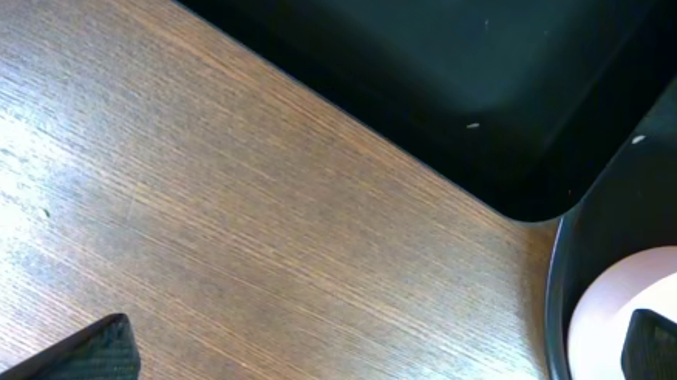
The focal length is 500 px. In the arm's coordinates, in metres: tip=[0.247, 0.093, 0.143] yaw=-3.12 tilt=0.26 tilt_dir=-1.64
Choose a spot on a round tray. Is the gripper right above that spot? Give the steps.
Round tray: pixel (670, 198)
Spot straight below the gripper: (376, 169)
Error right in the image ≈ 0.149 m
Error up in the image ≈ -0.014 m
Image right, in the arm's axes = (cos(yaw), sin(yaw)) = (cos(-3.12), sin(-3.12)) = (-1.000, -0.022)
Image up, in the arm's axes = (-sin(yaw), cos(yaw)) = (0.022, -1.000)
Move = error right × image right + error up × image up = 0.149 × (-1.000, -0.022) + (-0.014) × (0.022, -1.000) = (-0.149, 0.011) m
Goal = tip + move = (0.247, 0.093) + (-0.149, 0.011) = (0.098, 0.104) m
Length of the move = √((-0.149)² + 0.011²) = 0.149 m
Lined up (within 0.02 m)? 0.149 ≥ 0.02, so no
